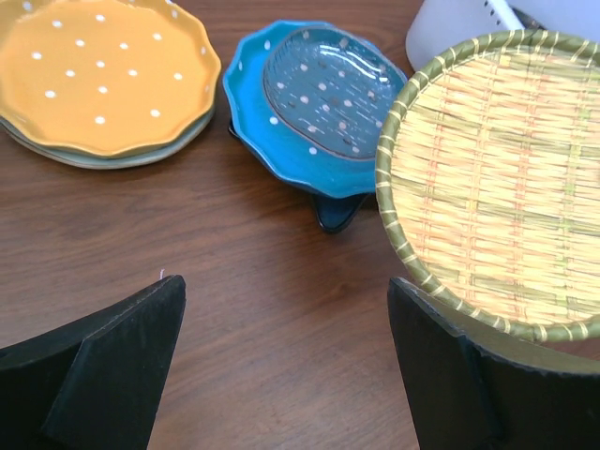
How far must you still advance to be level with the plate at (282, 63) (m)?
Roughly 0.272 m.

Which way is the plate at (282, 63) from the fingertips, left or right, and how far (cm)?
Left: 1.3 cm.

